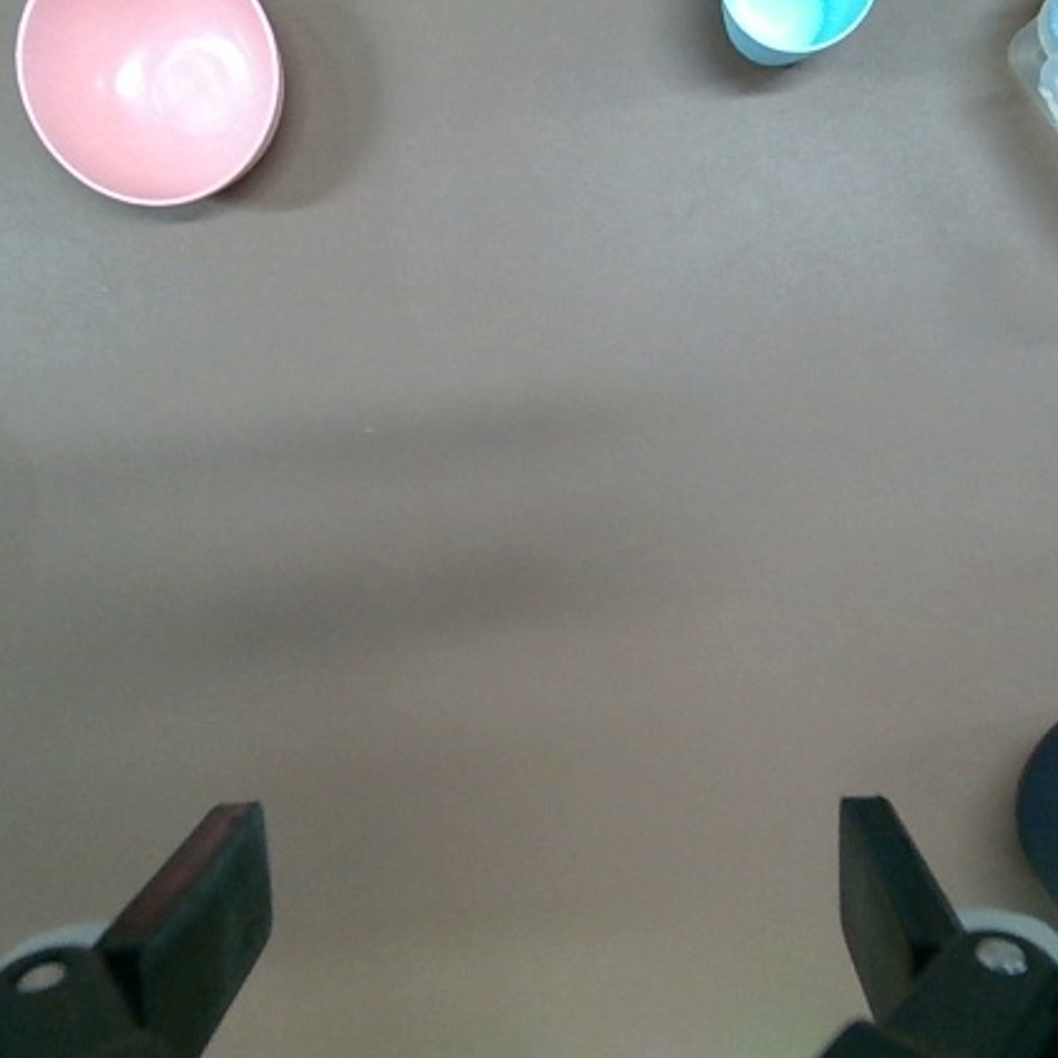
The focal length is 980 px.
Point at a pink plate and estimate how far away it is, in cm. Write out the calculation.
Position in the image: (149, 59)
Edges: (18, 67), (280, 67)
Apparent size = 280 - 18 = 262 px
Real size ≈ 13.1 cm
Depth = focal length × real size / apparent size = 980 × 13.1 / 262 = 49.0 cm
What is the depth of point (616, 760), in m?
0.613
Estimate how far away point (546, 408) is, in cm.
57.5
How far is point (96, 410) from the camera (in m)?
0.582
